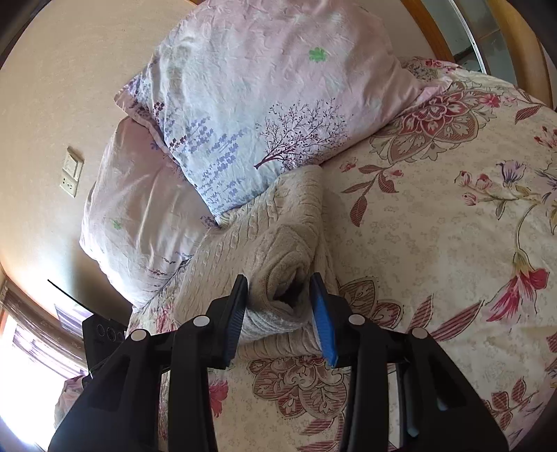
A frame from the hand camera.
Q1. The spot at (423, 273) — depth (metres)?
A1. Estimated at 0.125 metres.

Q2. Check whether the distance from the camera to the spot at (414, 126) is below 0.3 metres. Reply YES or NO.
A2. YES

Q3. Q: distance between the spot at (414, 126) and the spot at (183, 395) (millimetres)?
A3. That's roughly 307 millimetres.

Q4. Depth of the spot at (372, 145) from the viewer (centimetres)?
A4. 24.8 centimetres or so.

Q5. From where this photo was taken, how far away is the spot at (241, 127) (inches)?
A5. 10.7 inches, roughly.

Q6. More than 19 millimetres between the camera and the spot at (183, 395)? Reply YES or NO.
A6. YES

